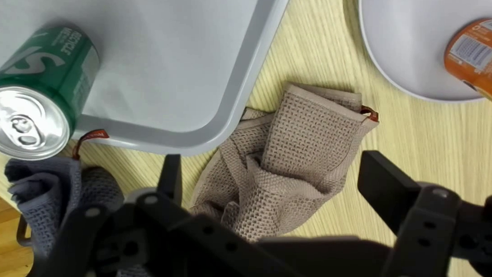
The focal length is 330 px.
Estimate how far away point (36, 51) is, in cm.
21.5
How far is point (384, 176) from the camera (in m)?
0.14
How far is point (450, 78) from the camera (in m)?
0.32
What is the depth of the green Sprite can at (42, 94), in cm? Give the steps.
Real size: about 5.7 cm
Opposite edges: (7, 61), (75, 126)
Apparent size = sqrt((75 - 7)^2 + (126 - 61)^2) = 94 px
Depth = focal length * real size / apparent size = 330 * 5.7 / 94 = 20.0 cm
